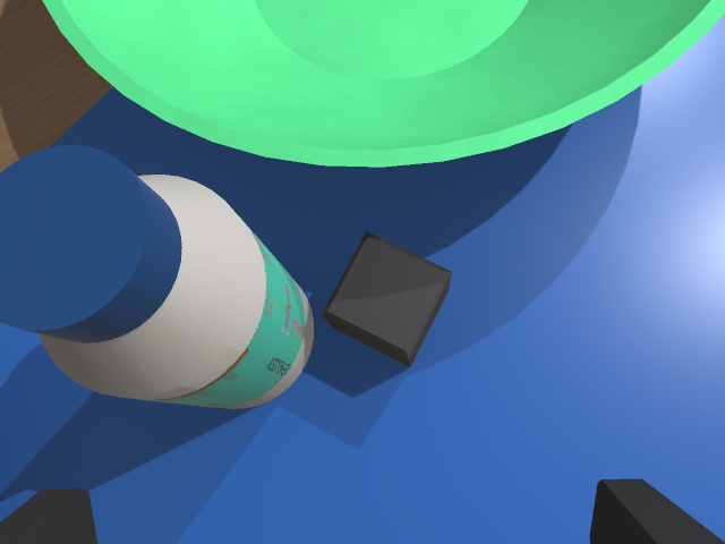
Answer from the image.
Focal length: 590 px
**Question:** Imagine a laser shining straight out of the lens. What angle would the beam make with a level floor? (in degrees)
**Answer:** 74 deg.

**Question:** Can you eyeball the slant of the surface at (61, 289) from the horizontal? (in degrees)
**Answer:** 0 deg.

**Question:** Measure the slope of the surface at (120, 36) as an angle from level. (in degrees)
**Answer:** 49 deg.

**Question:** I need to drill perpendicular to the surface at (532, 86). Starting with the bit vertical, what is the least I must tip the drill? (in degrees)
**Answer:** 44 deg.

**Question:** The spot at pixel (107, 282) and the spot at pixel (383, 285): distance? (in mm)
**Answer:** 80 mm.

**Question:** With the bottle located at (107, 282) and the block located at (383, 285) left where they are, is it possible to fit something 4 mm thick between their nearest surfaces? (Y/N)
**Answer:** Y.

